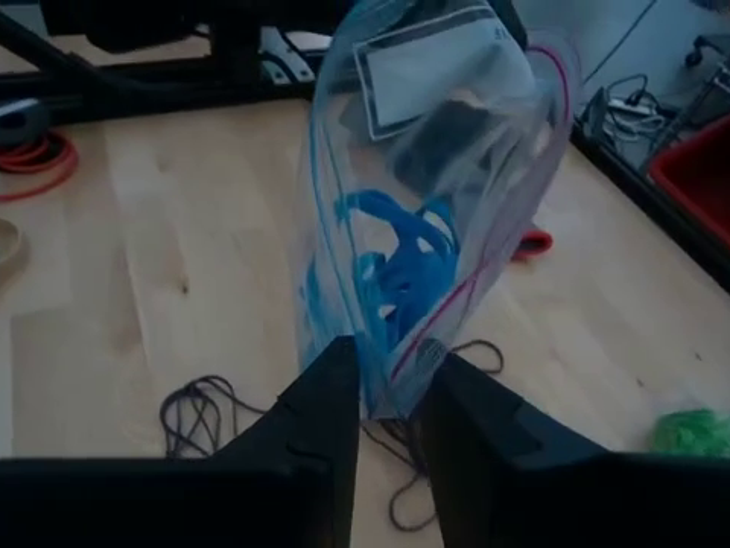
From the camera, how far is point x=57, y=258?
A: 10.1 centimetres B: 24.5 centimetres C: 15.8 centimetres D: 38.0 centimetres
D: 38.0 centimetres
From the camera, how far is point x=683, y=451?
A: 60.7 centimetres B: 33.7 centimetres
B: 33.7 centimetres
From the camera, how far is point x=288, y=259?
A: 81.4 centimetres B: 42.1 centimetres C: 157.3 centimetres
B: 42.1 centimetres
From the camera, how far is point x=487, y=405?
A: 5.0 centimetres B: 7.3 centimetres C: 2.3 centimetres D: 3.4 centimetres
B: 7.3 centimetres
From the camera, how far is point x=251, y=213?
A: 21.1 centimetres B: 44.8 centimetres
B: 44.8 centimetres
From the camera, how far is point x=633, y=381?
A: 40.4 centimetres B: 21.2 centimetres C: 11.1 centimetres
A: 40.4 centimetres
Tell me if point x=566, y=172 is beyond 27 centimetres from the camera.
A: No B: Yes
B: Yes
